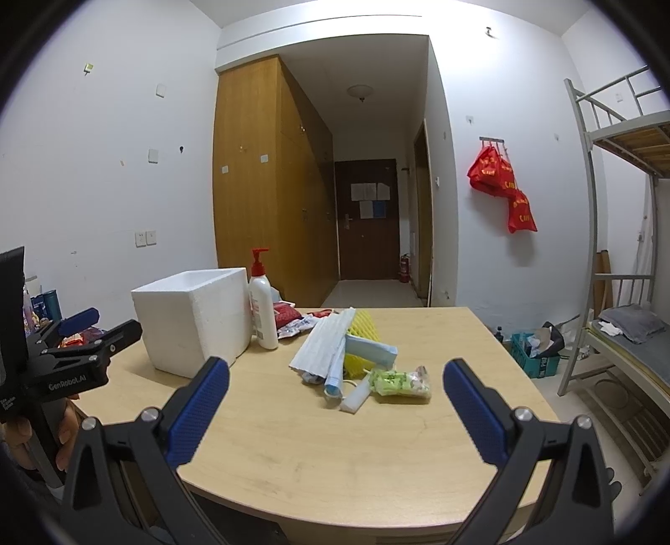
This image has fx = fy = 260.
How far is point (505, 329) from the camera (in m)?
1.61
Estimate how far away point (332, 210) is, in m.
3.89
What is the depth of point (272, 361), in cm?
44.8
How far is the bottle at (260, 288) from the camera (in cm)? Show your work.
True size ≈ 20.0 cm
Edges: (256, 248), (267, 349)
Size in the image = √((267 - 256)² + (349 - 248)²) = 102 px
Depth = focal length × true size / size in the image = 260 × 20.0 / 102 = 51.0 cm
